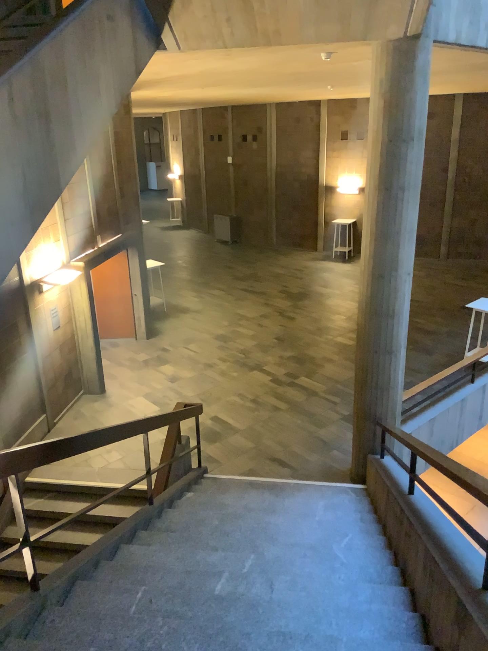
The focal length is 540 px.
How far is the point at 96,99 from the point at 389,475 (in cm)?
358

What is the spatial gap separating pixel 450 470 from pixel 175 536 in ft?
7.06

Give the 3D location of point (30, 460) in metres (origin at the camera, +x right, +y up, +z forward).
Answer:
(-1.02, -0.68, 2.60)

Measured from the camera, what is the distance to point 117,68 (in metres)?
4.25

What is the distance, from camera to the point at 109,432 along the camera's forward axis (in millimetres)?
3342

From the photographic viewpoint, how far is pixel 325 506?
4.93 metres

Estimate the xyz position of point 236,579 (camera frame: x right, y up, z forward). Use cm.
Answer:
(-4, -156, 322)

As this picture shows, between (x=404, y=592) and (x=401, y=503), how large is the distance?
671 millimetres

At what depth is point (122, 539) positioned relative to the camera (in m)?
3.81

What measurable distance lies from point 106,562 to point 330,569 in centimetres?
142

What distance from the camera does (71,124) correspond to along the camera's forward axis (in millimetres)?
3381

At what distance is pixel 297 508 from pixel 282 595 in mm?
1800

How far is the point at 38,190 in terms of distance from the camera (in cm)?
298

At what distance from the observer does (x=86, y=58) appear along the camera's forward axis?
11.8ft

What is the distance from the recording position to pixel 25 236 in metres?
2.91

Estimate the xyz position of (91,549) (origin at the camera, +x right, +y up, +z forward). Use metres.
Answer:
(-0.96, -1.46, 3.41)

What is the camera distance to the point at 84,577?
3195mm
